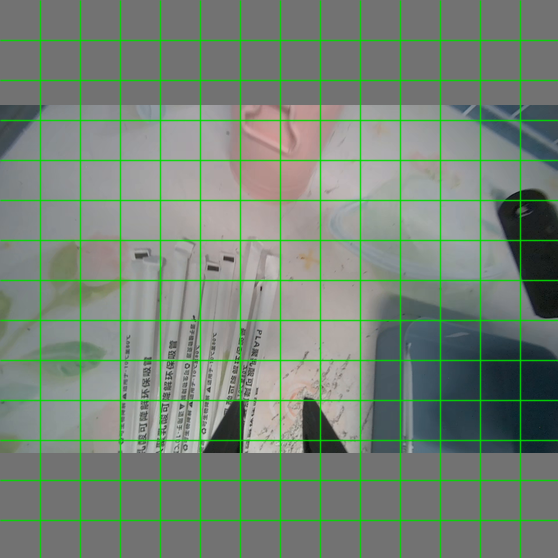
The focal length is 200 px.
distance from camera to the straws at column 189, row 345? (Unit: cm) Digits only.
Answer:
17
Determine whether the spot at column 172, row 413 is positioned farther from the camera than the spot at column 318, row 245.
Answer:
no
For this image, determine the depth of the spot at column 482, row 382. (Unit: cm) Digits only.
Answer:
22
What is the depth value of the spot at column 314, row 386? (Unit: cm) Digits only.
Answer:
19
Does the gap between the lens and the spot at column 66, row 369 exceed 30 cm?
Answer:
no
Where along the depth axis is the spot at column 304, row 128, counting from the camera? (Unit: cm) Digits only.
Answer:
14
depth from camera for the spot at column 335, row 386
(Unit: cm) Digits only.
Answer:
19
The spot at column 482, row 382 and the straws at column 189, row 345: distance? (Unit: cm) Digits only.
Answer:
32
